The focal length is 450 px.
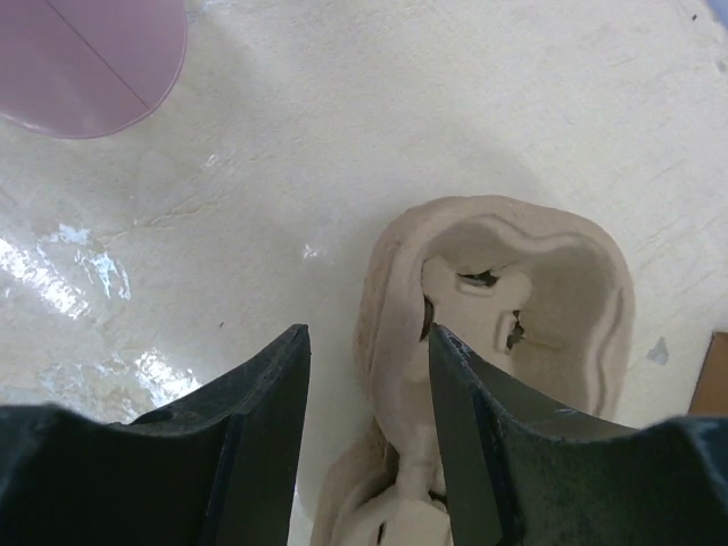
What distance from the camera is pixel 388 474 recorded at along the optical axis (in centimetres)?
18.0

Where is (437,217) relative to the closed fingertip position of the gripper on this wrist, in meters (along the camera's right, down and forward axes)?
(0.025, -0.041, 0.015)

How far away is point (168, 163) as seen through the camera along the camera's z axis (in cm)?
21.9

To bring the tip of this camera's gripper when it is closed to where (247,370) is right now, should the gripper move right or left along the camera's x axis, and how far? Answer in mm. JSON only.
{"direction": "left", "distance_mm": 27}

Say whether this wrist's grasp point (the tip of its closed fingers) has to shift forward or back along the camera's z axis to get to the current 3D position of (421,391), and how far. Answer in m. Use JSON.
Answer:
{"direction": "forward", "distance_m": 0.032}

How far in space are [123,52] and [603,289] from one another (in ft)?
0.79

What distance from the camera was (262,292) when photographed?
0.23m

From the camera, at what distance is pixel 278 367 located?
0.336ft

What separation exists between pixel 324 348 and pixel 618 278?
0.14 metres

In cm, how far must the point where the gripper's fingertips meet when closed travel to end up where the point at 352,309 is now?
9.5

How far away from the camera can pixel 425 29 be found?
0.24m

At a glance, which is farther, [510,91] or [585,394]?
[510,91]

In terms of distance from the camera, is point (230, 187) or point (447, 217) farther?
point (230, 187)

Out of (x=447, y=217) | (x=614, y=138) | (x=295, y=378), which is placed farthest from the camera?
(x=614, y=138)

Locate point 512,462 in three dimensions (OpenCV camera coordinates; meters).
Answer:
(0.019, 0.025, 0.060)

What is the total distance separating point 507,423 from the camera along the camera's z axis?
2.65 inches

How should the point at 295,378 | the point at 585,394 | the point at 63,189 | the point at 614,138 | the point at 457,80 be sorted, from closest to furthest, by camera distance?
the point at 295,378 < the point at 585,394 < the point at 63,189 < the point at 457,80 < the point at 614,138

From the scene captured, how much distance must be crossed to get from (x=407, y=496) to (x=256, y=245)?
0.14 meters

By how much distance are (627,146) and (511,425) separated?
26.9 centimetres

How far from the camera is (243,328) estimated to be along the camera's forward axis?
0.23 meters

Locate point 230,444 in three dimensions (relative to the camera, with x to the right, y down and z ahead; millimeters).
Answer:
(-21, 24, 66)

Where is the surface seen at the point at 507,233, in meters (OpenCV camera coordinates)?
(0.052, -0.018, 0.172)

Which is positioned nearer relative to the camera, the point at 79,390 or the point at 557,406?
the point at 557,406

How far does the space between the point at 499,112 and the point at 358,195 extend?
0.312ft

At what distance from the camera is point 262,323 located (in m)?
0.23

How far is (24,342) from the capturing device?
0.695 feet

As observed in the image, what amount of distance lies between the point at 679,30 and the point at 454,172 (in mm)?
175
